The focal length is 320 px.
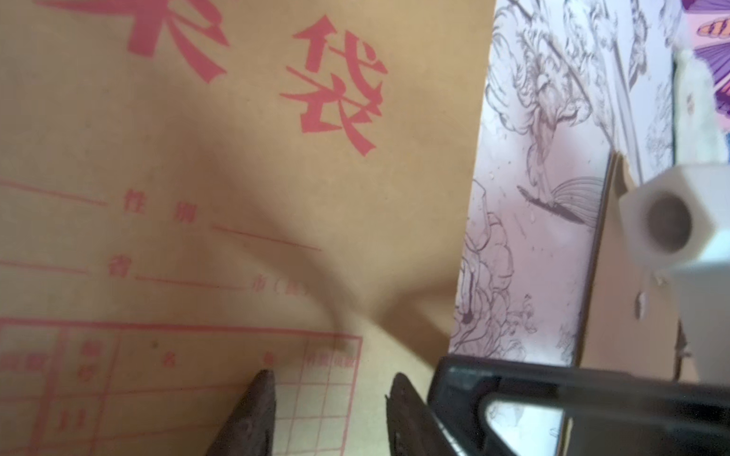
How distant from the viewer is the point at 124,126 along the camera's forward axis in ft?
0.226

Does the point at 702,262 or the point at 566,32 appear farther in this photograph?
the point at 566,32

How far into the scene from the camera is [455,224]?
149 mm

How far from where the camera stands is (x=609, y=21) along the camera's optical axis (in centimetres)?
26.5

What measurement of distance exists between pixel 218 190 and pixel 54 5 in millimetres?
50

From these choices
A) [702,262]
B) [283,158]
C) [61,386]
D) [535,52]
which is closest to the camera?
[61,386]

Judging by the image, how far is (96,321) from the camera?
68 millimetres

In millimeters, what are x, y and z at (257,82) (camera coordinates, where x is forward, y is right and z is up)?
(88, -31, 40)

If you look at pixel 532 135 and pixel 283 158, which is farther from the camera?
pixel 532 135

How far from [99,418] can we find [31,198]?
0.049 m

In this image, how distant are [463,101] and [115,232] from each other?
14.1 cm

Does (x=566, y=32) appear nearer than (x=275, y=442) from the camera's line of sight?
No

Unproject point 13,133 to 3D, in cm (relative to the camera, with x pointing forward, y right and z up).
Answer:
(5.8, -7.3, 1.8)

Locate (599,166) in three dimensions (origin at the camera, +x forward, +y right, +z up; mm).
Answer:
(261, 178, 45)

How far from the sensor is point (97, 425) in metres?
0.070

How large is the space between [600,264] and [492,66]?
17.8 cm

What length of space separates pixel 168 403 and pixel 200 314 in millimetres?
22

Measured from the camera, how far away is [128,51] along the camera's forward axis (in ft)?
0.225

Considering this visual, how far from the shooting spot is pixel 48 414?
0.211 ft

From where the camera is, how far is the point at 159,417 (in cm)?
7.8

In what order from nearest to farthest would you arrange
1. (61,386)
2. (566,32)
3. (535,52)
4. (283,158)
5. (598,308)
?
(61,386)
(283,158)
(535,52)
(566,32)
(598,308)

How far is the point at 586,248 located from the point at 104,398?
11.25 inches

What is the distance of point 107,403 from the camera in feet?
0.232
